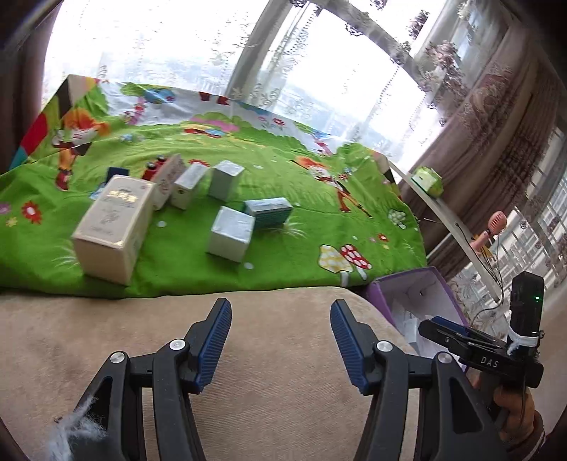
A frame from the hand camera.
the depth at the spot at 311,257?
around 295 mm
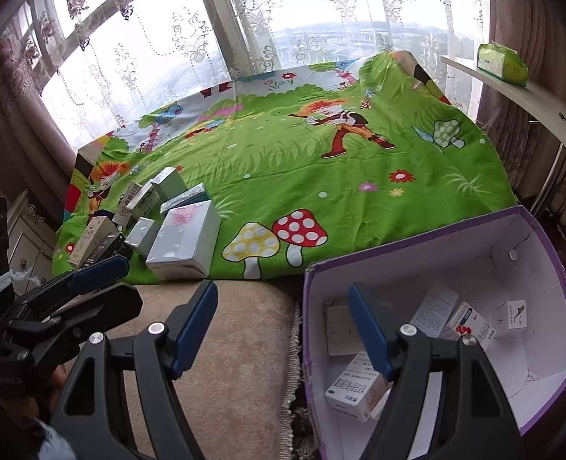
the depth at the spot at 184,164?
around 417 mm
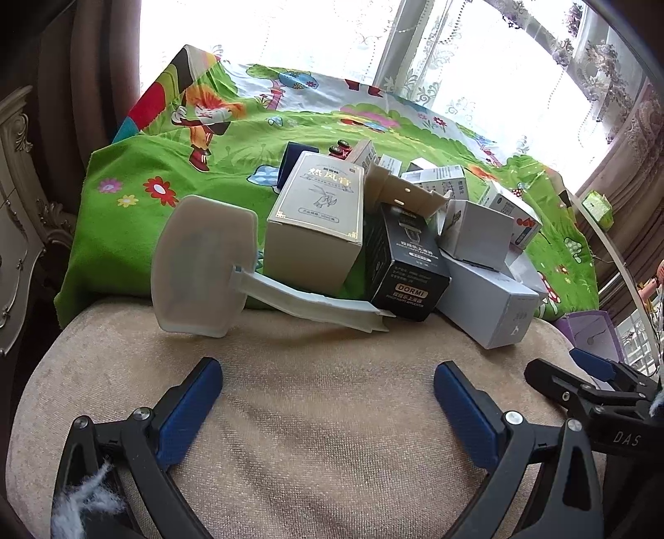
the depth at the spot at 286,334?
around 131 mm
